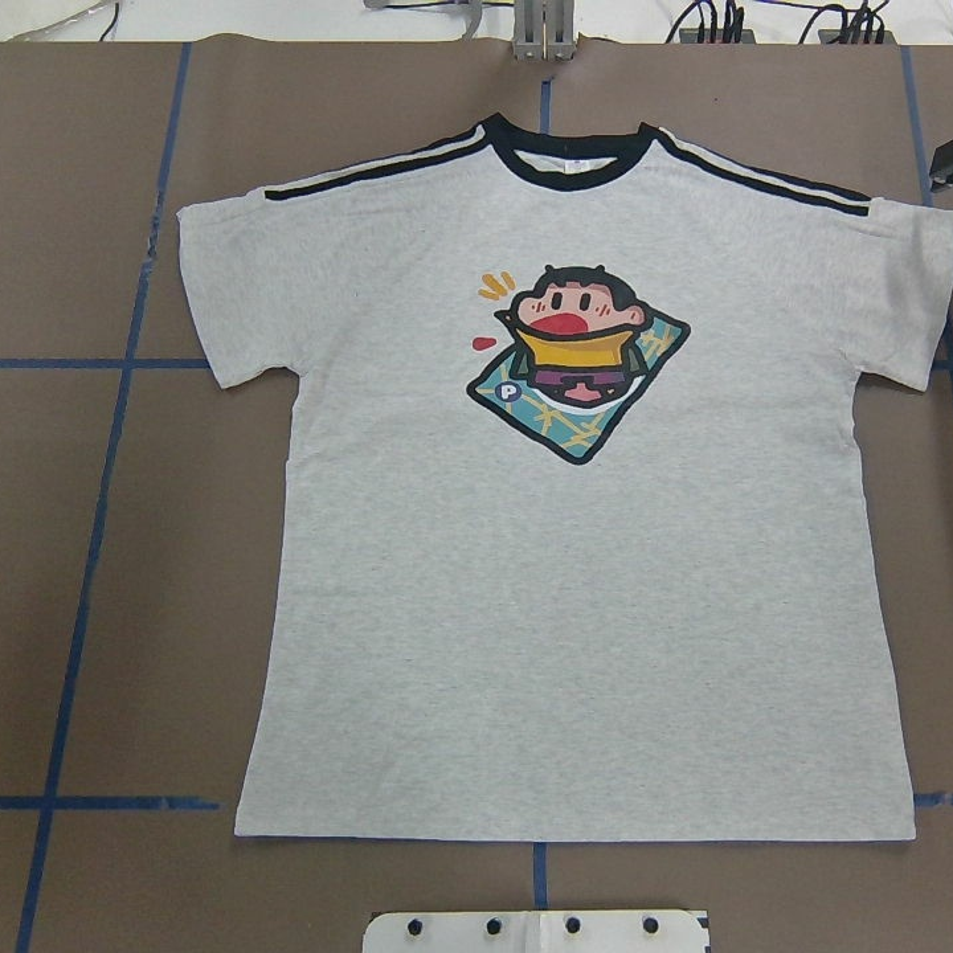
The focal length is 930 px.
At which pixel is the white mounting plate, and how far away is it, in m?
(461, 931), 0.708 m
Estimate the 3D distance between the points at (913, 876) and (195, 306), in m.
0.83
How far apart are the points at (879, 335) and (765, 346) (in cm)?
11.2
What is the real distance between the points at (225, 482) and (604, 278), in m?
0.41
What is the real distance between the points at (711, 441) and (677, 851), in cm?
35.9
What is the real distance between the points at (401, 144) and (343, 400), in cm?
30.3
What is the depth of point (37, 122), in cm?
99.0
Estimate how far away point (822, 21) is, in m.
1.17
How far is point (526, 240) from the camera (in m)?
0.94
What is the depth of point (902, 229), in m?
0.95
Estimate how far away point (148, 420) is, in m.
0.87
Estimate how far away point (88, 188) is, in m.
0.97
